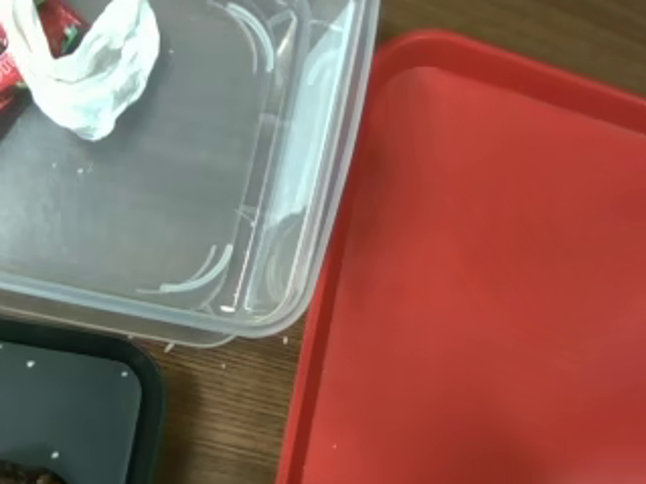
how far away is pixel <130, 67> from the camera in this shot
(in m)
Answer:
0.297 m
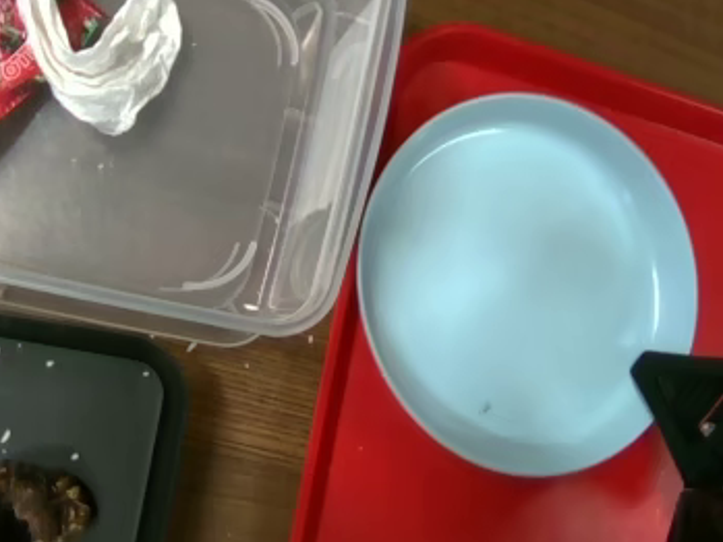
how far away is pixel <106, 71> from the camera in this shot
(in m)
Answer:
0.279 m
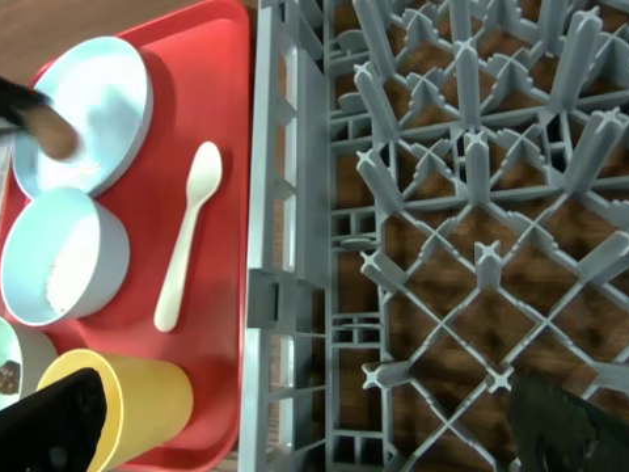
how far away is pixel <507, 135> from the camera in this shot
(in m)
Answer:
0.256 m
